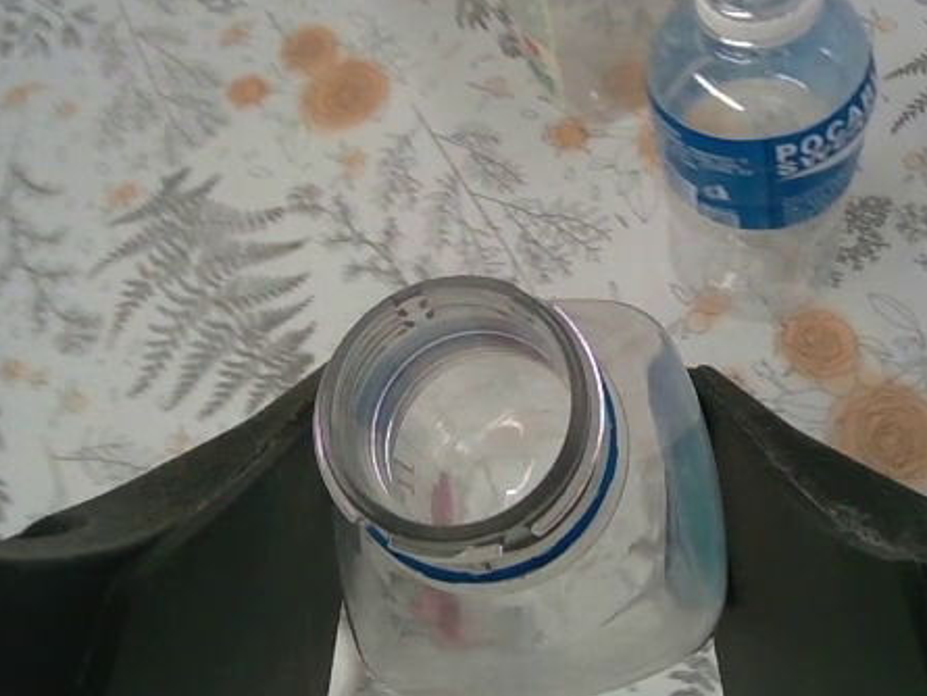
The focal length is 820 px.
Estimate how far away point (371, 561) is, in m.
0.113
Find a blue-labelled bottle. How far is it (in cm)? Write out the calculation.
Location: (761, 71)
Opposite edges: (649, 76), (863, 130)
Apparent size = √((863 − 649)² + (130 − 76)²) = 221 px
Physical size ≈ 6.0 cm
Depth = focal length × physical size / apparent size = 820 × 6.0 / 221 = 22.3 cm
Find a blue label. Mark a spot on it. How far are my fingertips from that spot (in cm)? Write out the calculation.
Where the fingertips would meet: at (525, 381), depth ≈ 14.9 cm
Blue label: at (769, 184), depth ≈ 22.9 cm
Forward = object depth − fingertip depth = 22.9 − 14.9 = 8.0 cm
Right of the fingertips ≈ 6.7 cm
Down from the fingertips ≈ -4.5 cm
Distance = √(forward² + right² + down²) = √(8.0² + 6.7² + (-4.5)²) = 11.4 cm
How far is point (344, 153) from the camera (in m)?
0.391
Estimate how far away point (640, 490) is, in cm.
11.2
